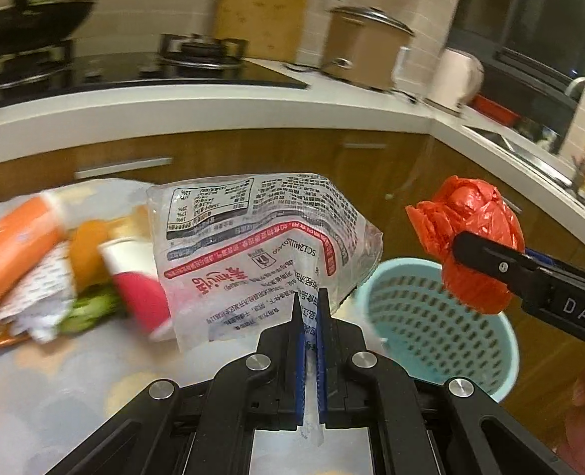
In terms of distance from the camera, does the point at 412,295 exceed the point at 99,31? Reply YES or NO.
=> NO
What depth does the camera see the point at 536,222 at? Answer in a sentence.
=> Its depth is about 0.570 meters.
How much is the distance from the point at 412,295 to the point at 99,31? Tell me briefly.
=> Looks like 1.030 meters.
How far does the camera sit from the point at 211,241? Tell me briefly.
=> Depth: 0.129 meters.
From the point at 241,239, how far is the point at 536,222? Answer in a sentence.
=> They're about 0.748 meters apart.
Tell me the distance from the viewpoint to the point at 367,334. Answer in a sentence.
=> The camera is 0.286 meters from the point at 367,334.
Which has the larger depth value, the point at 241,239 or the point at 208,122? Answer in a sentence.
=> The point at 208,122 is further.
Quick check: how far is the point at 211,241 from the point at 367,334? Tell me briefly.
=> About 0.212 meters apart.
